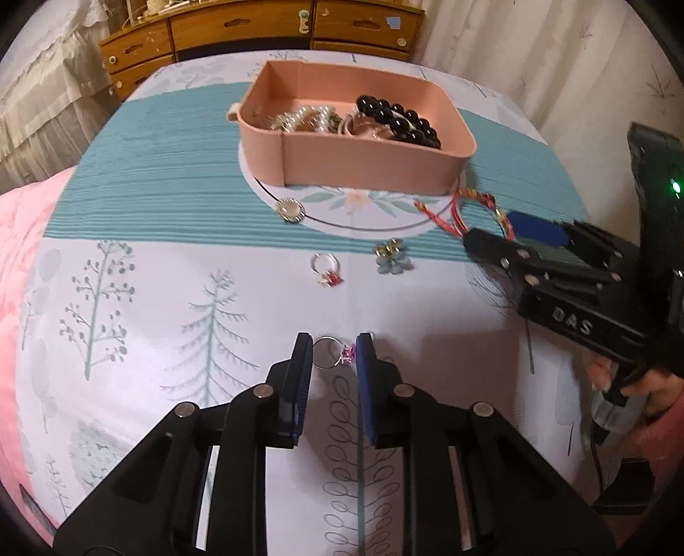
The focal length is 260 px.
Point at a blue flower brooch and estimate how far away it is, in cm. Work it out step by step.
Location: (392, 258)
Edges: (385, 242), (397, 274)
Size in pixels = √((397 - 385)² + (274 - 242)²) = 34 px
Real size ≈ 2.3 cm
Distance from the camera = focal length × real size / size in pixels = 260 × 2.3 / 34 = 17.6 cm
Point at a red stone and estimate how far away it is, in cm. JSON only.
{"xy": [326, 271], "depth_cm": 16.6}
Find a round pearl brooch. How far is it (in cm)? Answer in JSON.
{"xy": [290, 211], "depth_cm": 17.7}
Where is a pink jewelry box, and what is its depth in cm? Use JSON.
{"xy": [358, 167], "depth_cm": 17.5}
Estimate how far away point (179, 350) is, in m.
0.134
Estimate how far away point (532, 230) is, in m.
0.179
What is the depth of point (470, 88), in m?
0.338
